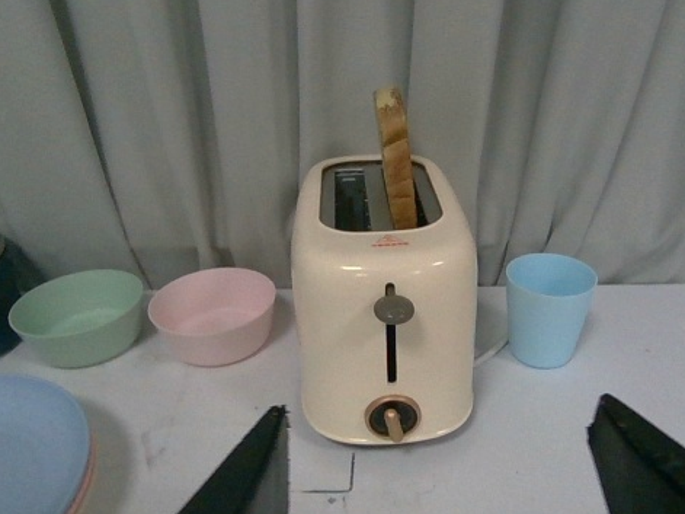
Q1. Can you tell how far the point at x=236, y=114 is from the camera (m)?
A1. Around 0.514 metres.

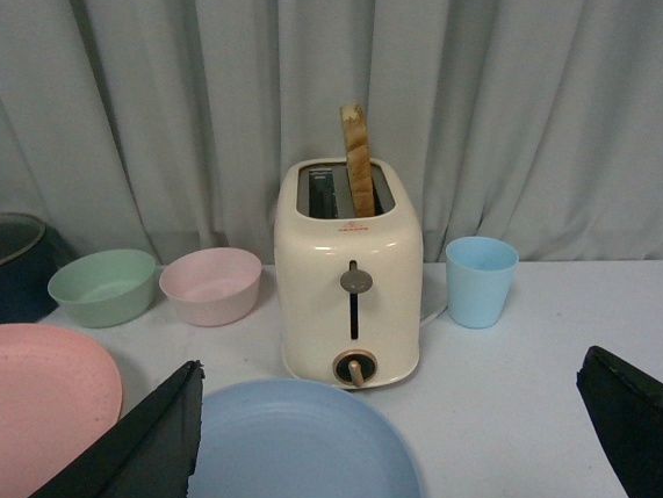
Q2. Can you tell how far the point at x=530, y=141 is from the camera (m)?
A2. Around 0.514 metres.

